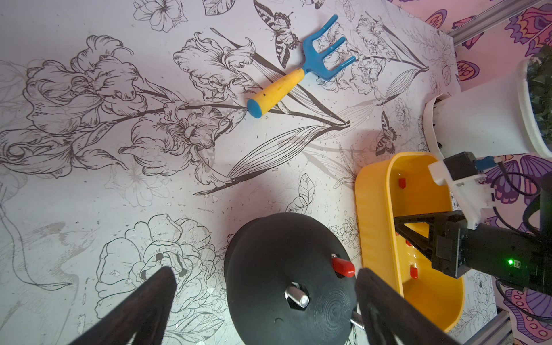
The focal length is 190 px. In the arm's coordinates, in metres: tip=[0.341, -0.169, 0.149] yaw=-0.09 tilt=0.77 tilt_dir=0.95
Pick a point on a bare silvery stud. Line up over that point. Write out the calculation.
Bare silvery stud: pixel (297, 297)
Spot straight below the gripper: (212, 237)
Offset right in the picture ≈ 0.034 m
Offset up in the picture ≈ -0.023 m
Picture right, in the arm's axes = (cos(yaw), sin(yaw)) = (cos(-0.09), sin(-0.09)) = (0.996, -0.090)
Picture up, in the arm's axes = (-sin(yaw), cos(yaw)) = (0.090, 0.996)
Move = offset right · picture right + offset up · picture up = 0.034 · (0.996, -0.090) + (-0.023) · (0.090, 0.996) = (0.032, -0.026) m
Goal = tip + move = (0.341, -0.169) + (0.032, -0.026) = (0.373, -0.195) m
Length of the move = √(0.032² + (-0.026)²) = 0.041 m
Lined up before the move (within 0.02 m)? 0.041 ≥ 0.02, so no
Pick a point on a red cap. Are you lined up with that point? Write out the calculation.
Red cap: pixel (343, 266)
Spot straight below the gripper: (212, 237)
Offset right in the picture ≈ 0.070 m
Offset up in the picture ≈ -0.008 m
Picture right, in the arm's axes = (cos(yaw), sin(yaw)) = (cos(-0.09), sin(-0.09)) = (0.996, -0.090)
Picture up, in the arm's axes = (-sin(yaw), cos(yaw)) = (0.090, 0.996)
Move = offset right · picture right + offset up · picture up = 0.070 · (0.996, -0.090) + (-0.008) · (0.090, 0.996) = (0.069, -0.014) m
Goal = tip + move = (0.341, -0.169) + (0.069, -0.014) = (0.410, -0.183) m
Length of the move = √(0.069² + (-0.014)²) = 0.070 m
Lined up (within 0.02 m)? 0.070 ≥ 0.02, so no
